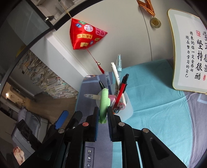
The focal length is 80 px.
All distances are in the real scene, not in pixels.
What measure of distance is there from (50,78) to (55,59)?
1.624 feet

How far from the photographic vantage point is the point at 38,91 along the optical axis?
225.0 centimetres

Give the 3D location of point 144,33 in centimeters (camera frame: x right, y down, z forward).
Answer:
(23.7, -31.2, 32.8)

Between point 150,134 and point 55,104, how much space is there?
169.1 centimetres

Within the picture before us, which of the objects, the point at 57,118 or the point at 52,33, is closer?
the point at 52,33

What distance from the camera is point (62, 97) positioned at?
4.443 ft

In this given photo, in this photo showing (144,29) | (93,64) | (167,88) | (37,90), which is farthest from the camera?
(37,90)

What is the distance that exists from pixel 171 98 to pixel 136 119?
0.410 feet

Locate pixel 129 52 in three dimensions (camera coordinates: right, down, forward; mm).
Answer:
(176, -233, 462)

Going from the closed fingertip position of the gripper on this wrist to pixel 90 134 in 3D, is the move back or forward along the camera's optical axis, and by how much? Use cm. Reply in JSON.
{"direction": "back", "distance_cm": 5.9}

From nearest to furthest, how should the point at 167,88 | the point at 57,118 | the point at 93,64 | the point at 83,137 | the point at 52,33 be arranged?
the point at 83,137, the point at 167,88, the point at 52,33, the point at 93,64, the point at 57,118

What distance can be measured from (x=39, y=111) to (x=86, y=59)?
7.196ft

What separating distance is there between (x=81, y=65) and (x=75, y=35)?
33.8cm

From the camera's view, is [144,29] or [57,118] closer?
[144,29]

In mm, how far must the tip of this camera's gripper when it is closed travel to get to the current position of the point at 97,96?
53

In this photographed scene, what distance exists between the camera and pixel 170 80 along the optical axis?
0.650 feet

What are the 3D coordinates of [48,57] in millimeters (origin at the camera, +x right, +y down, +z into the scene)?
(-413, -229, 468)

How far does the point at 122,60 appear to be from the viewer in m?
0.524

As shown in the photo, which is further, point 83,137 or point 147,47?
point 147,47

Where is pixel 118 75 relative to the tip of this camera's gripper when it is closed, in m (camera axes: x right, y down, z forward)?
(0.027, -0.061, 0.018)

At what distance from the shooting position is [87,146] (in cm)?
21.5

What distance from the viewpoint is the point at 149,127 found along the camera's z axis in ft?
0.558

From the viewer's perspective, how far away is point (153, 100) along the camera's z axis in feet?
0.667

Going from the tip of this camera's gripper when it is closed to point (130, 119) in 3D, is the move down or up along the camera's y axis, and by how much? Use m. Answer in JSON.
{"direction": "down", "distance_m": 0.053}

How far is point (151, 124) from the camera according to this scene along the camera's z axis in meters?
0.172

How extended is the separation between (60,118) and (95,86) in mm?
209

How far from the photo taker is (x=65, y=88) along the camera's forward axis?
3.366ft
